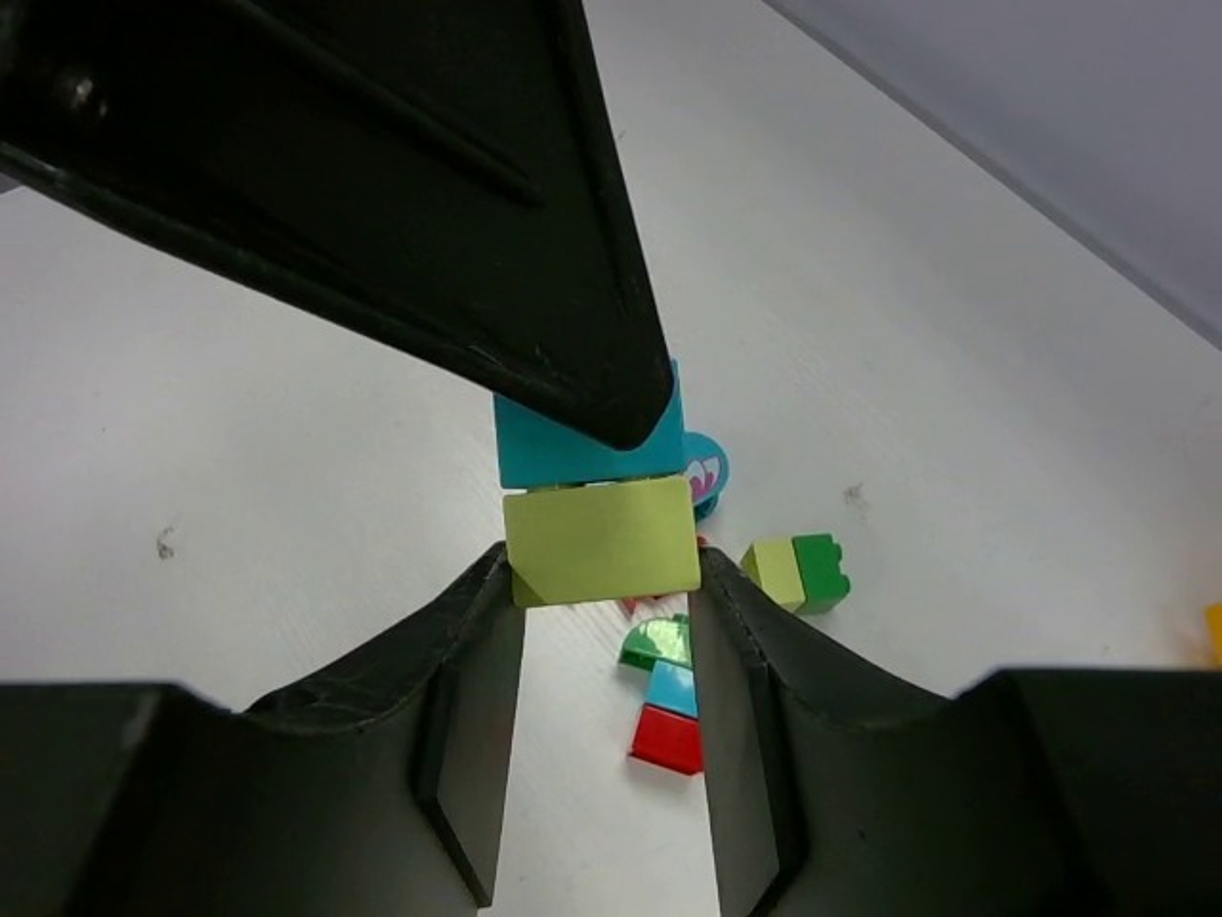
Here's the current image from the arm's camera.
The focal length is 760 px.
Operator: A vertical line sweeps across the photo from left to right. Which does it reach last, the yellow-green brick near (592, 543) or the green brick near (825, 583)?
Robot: The green brick.
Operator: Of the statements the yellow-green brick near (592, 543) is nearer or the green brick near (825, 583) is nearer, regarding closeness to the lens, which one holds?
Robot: The yellow-green brick is nearer.
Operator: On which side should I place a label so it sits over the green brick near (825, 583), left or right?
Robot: Right.
